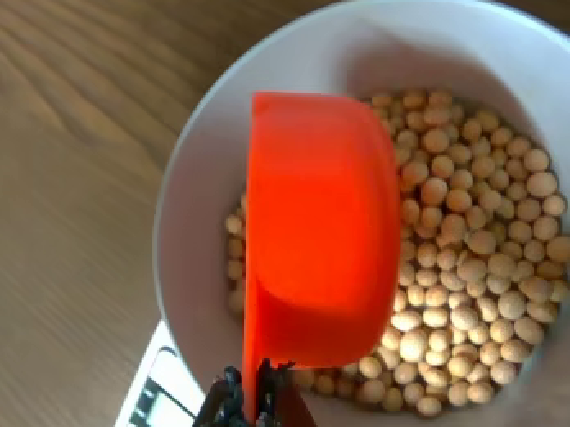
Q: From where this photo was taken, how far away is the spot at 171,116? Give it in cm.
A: Approximately 25.7 centimetres
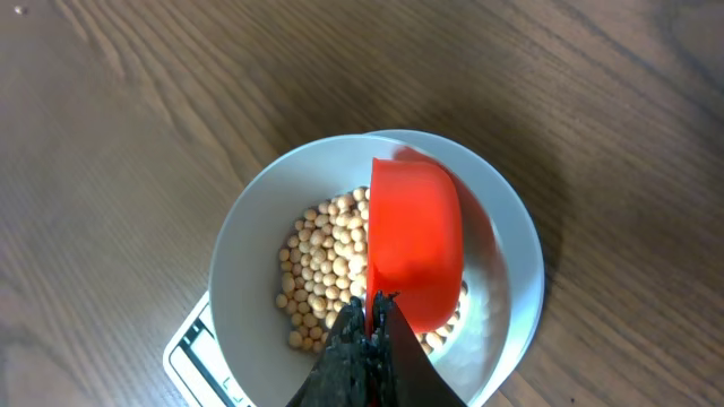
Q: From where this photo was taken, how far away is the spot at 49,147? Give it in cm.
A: Approximately 31.1 centimetres
